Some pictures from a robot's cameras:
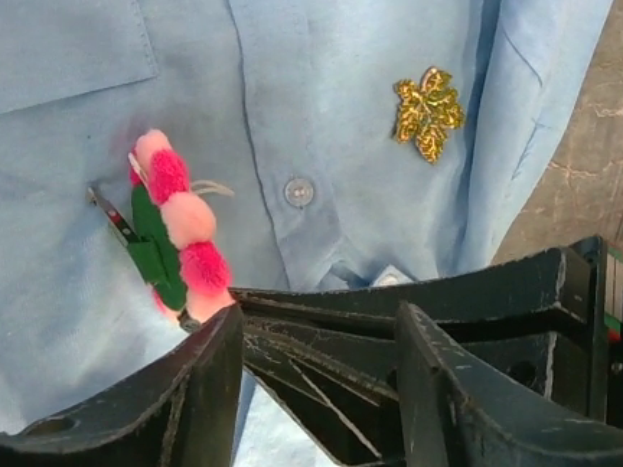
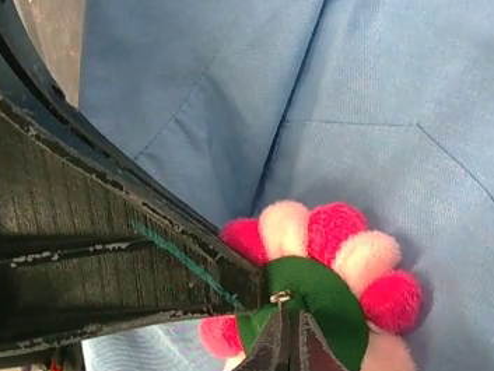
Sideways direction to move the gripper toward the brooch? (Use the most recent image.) right
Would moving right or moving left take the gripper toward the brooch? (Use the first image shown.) left
